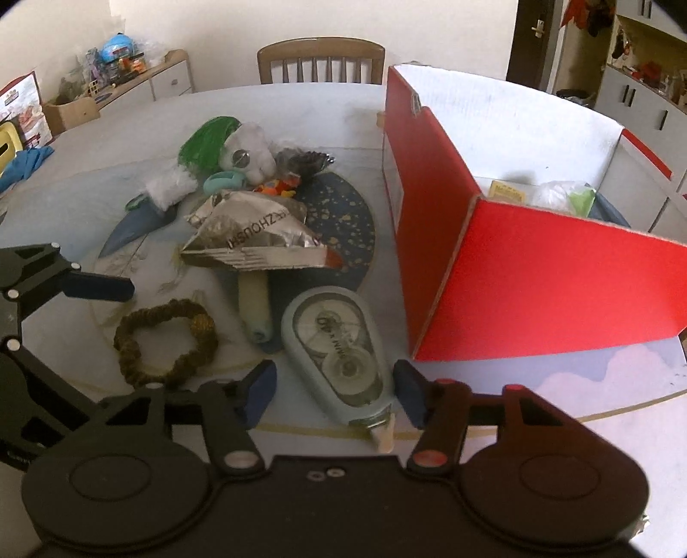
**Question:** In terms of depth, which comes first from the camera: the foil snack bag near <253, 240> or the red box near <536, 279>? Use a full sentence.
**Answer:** In the depth comparison of the foil snack bag near <253, 240> and the red box near <536, 279>, the closer one is the red box.

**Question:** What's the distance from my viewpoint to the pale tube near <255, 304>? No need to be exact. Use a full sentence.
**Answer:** The pale tube near <255, 304> sits 17 centimetres from the camera.

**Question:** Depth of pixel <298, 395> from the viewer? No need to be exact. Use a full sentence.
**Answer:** In camera coordinates, pixel <298, 395> has a depth of 16 centimetres.

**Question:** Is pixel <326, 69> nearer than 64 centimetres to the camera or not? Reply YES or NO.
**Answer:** NO

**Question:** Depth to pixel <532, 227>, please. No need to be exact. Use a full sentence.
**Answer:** In camera coordinates, pixel <532, 227> has a depth of 9 centimetres.

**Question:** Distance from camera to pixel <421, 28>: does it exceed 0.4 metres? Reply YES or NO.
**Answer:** YES

